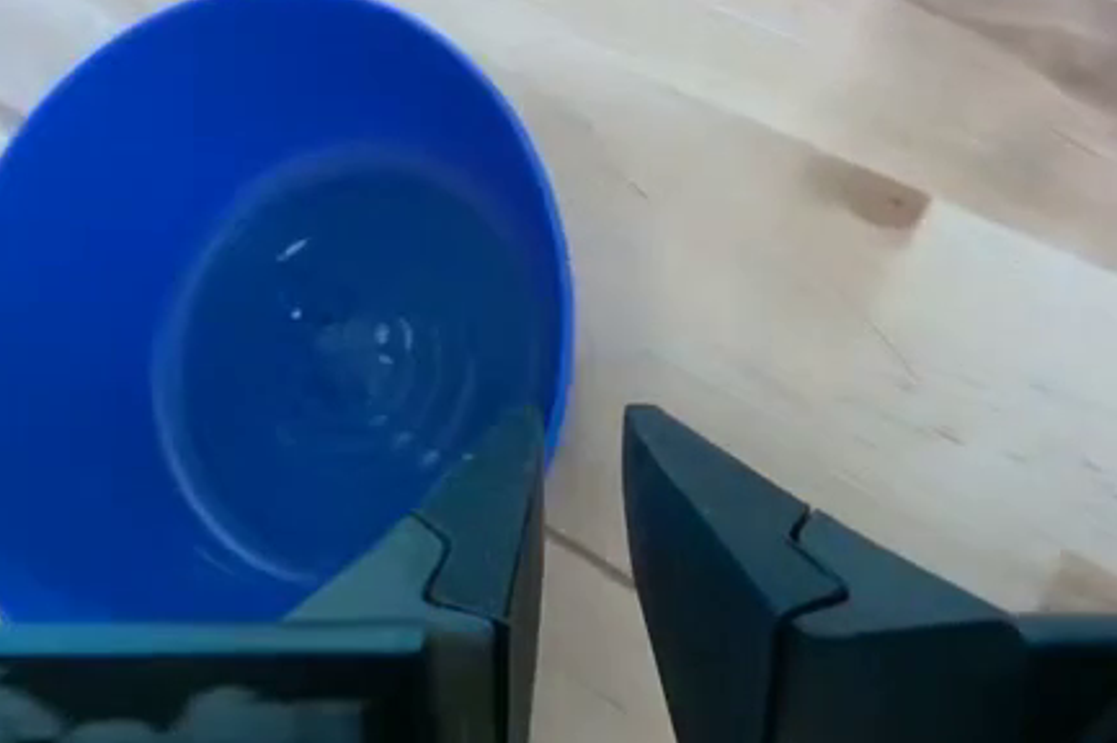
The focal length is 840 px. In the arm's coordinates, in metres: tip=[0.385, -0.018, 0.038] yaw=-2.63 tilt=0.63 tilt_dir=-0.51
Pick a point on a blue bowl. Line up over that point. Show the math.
Blue bowl: at (256, 310)
Spot straight below the gripper: (669, 451)
Error right in the image ≈ -0.080 m
Error up in the image ≈ 0.028 m
Image right, in the arm's axes = (cos(yaw), sin(yaw)) = (cos(-2.63), sin(-2.63)) = (-0.872, -0.490)
Image up, in the arm's axes = (-sin(yaw), cos(yaw)) = (0.490, -0.872)
Move = error right × image right + error up × image up = -0.080 × (-0.872, -0.490) + 0.028 × (0.490, -0.872) = (0.083, 0.015) m
Goal = tip + move = (0.385, -0.018) + (0.083, 0.015) = (0.468, -0.003) m
Distance to move = √(0.083² + 0.015²) = 0.084 m
Lined up before the move (within 0.02 m)? 0.084 ≥ 0.02, so no
